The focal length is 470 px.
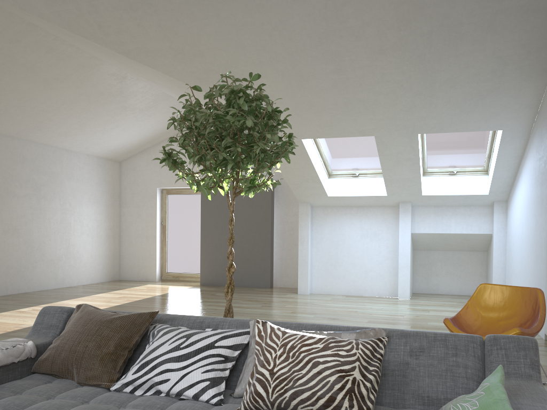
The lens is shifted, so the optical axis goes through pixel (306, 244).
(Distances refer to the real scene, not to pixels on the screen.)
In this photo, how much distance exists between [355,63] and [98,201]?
24.1ft

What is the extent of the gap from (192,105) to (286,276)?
739 centimetres

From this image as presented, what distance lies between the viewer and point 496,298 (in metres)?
3.90

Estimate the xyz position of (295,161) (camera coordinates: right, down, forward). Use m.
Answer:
(-0.17, -1.30, 7.44)

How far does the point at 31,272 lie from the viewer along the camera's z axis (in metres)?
8.73

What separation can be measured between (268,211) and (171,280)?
3.05 metres

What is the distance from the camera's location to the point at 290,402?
1.74m

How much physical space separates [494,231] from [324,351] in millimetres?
6903

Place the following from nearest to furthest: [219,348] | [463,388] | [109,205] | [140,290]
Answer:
[463,388]
[219,348]
[140,290]
[109,205]

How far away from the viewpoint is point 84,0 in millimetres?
4830

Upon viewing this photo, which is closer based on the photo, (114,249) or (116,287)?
(116,287)

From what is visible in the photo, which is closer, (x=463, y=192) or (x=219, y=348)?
(x=219, y=348)

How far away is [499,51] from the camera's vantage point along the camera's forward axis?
4.84 metres

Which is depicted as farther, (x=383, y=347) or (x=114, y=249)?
(x=114, y=249)

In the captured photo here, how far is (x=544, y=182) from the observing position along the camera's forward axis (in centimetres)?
528

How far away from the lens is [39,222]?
8889mm

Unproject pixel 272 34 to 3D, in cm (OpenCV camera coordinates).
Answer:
(-36, -220, 497)

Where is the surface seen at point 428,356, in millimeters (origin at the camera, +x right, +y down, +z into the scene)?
(518, 477, 2007)

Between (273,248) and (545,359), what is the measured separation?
6.52 meters

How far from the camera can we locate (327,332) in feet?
6.68

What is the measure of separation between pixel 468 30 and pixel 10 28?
5.38 metres

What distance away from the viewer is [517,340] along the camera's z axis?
1.96m

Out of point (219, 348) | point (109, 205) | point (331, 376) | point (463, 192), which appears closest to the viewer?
point (331, 376)
